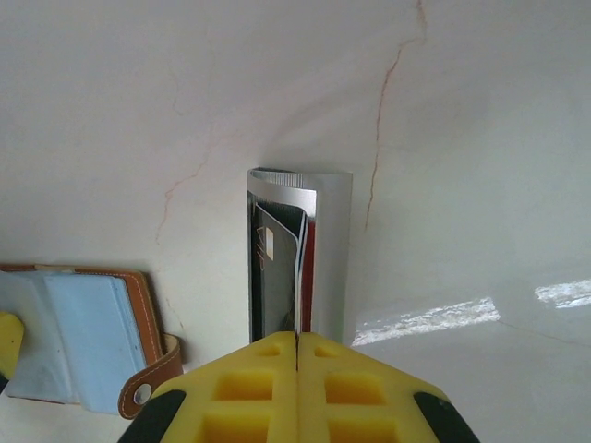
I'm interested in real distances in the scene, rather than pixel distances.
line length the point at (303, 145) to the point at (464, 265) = 0.082 m.
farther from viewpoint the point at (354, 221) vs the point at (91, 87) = The point at (91, 87).
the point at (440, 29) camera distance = 0.128 m.
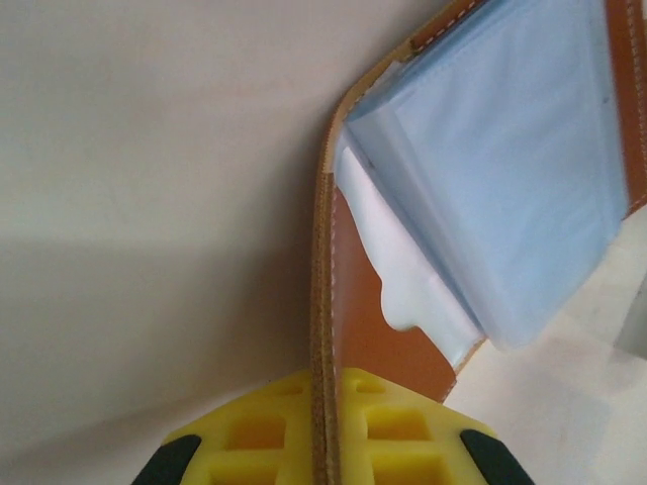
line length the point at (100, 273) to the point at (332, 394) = 0.049 m.
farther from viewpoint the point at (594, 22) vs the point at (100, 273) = The point at (594, 22).
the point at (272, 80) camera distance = 0.082 m.
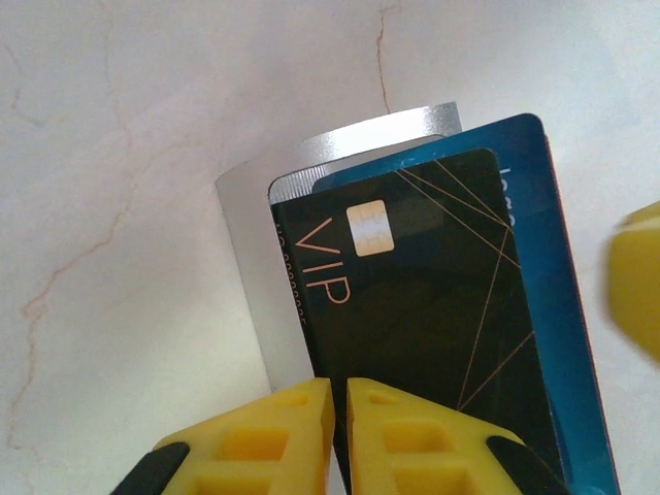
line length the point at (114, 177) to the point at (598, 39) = 0.207 m.
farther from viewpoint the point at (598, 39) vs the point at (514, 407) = The point at (598, 39).
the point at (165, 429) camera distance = 0.099 m.
